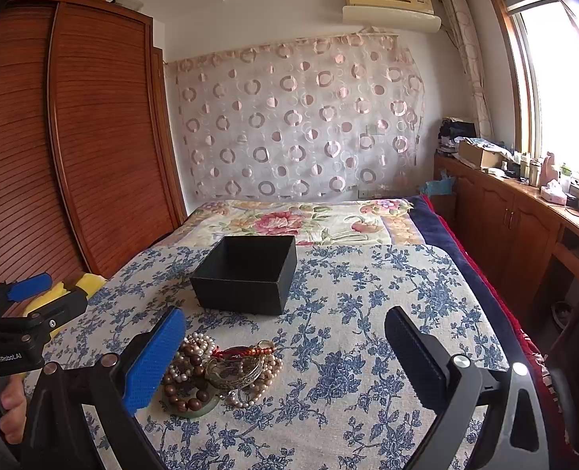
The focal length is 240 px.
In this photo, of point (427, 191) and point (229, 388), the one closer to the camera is point (229, 388).
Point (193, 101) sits 1.96 m from the camera.
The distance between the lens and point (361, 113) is 1.86 m.
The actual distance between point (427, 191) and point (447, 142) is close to 0.60 m.
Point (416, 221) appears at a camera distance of 1.18 m.
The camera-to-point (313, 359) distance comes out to 0.25 m.
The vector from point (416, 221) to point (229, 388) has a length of 1.25 m.
